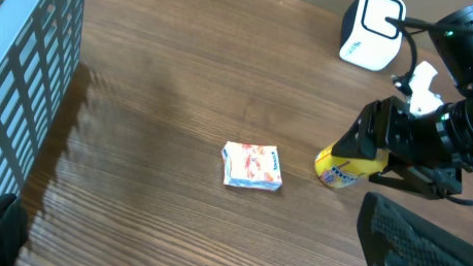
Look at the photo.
Q1. What advance is still needed to bring the fingertips level with the yellow container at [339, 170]?
(A) 264mm (B) 721mm (C) 437mm
A1. A

Q2. Which side would I find the yellow container on relative to my fingers, left or right?
(A) right (B) left
A2. A

